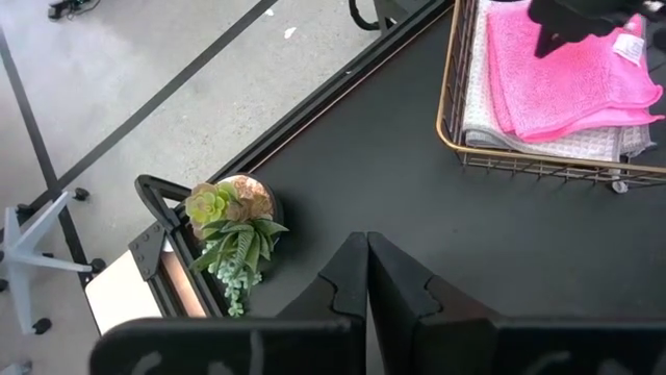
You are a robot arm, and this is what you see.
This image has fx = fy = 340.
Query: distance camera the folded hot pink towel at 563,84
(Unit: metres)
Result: I'd estimate 0.332 m.
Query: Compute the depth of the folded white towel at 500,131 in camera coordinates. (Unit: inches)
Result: Looks like 14.1 in.
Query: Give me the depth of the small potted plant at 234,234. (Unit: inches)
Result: It's about 13.2 in away.
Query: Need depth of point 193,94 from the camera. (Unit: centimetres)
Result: The camera is 158.2 cm from point 193,94.
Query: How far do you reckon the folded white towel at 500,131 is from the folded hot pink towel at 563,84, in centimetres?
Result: The distance is about 7.1 cm.
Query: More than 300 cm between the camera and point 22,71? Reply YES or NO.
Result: NO.
